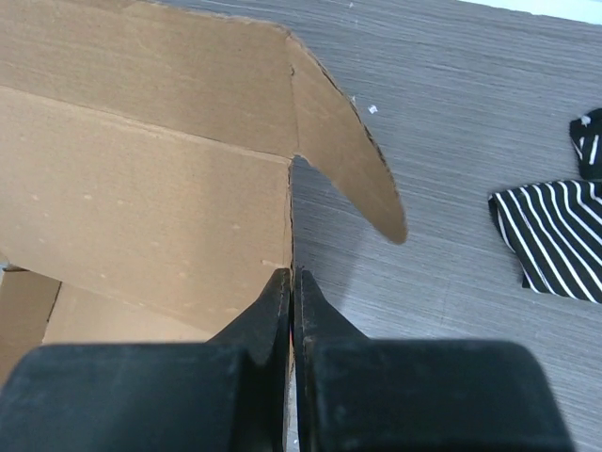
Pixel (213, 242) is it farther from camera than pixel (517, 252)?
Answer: no
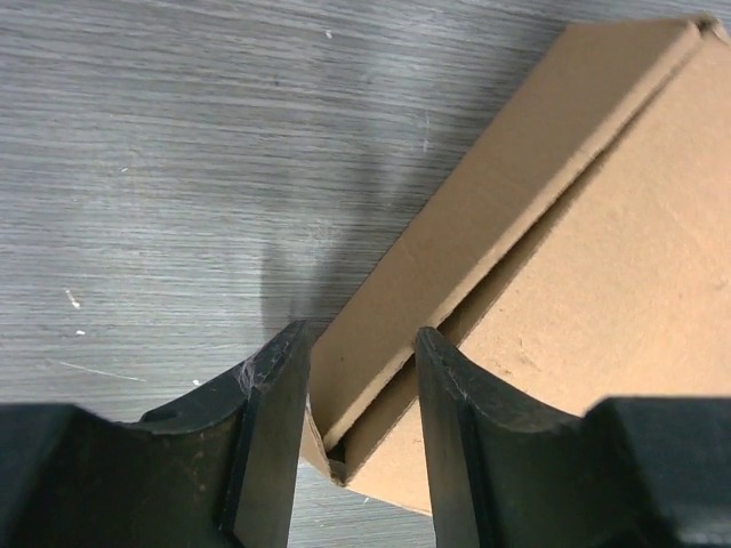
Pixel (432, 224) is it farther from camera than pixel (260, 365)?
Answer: yes
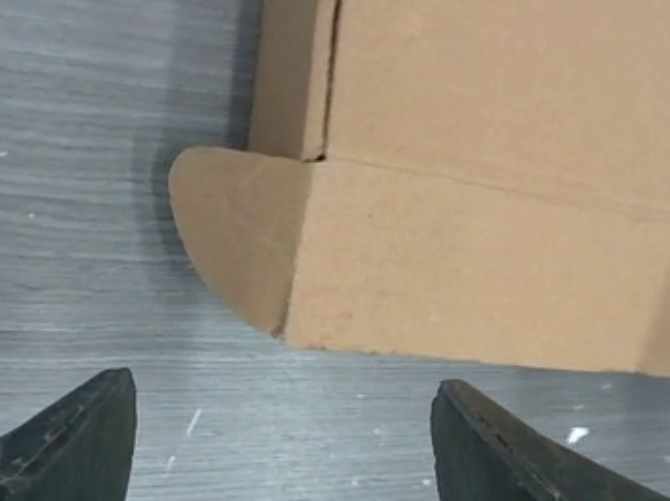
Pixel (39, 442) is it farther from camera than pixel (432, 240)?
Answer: no
